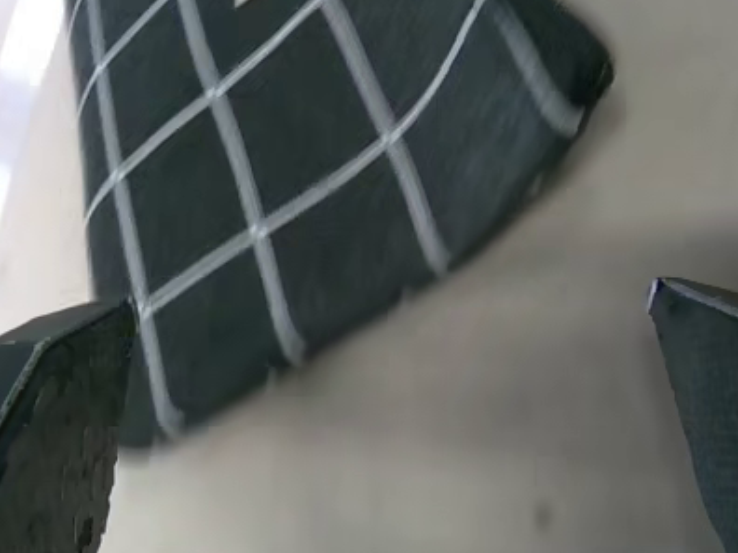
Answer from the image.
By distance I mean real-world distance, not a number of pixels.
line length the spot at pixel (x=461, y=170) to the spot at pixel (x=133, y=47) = 0.12 m
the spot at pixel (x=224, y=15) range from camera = 0.17 m
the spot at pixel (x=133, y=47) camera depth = 0.20 m
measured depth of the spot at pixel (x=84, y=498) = 0.08 m
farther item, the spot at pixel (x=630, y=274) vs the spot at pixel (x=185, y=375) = the spot at pixel (x=185, y=375)
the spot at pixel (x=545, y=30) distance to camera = 0.11 m
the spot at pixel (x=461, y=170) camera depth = 0.12 m
